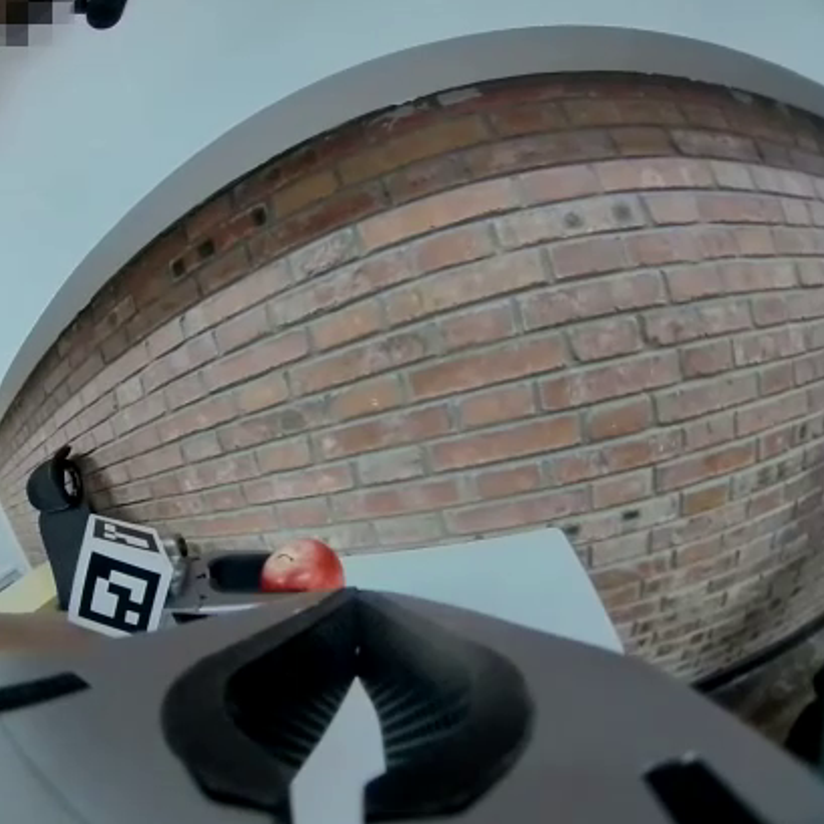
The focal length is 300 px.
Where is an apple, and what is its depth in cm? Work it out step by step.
Pixel: (305, 563)
Opposite edges: (264, 565), (341, 565)
Apparent size = 341 − 264 = 77 px
Physical size ≈ 7.1 cm
Depth = focal length × physical size / apparent size = 300 × 7.1 / 77 = 27.7 cm
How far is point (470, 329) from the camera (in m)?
0.397
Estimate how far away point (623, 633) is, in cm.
46.7
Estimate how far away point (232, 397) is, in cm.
51.4
